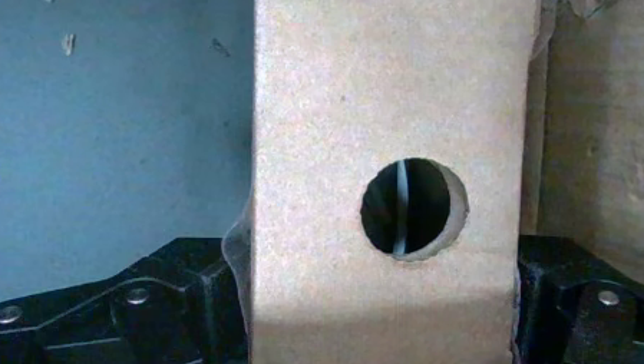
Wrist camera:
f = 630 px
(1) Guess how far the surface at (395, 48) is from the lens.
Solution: The depth is 11.5 cm.
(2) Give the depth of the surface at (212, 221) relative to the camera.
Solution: The camera is 26.4 cm from the surface at (212, 221).
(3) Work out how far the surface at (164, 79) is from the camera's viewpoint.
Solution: About 24.9 cm.
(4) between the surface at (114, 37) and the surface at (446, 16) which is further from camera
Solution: The surface at (114, 37) is deeper.
